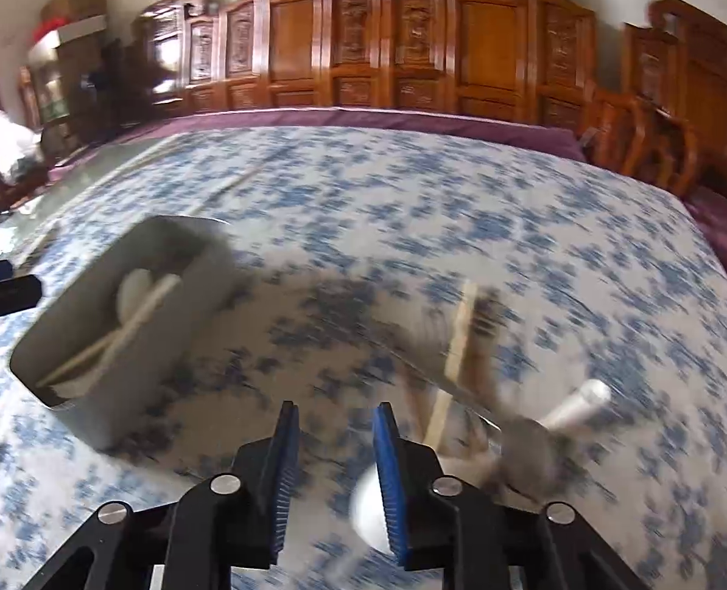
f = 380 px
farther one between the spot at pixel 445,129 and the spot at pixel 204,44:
spot at pixel 204,44
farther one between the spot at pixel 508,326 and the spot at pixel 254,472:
spot at pixel 508,326
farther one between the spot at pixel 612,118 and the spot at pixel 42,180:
spot at pixel 42,180
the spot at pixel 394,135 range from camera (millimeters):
602
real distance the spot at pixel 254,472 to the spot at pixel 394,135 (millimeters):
614
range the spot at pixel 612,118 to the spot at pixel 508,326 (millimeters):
779
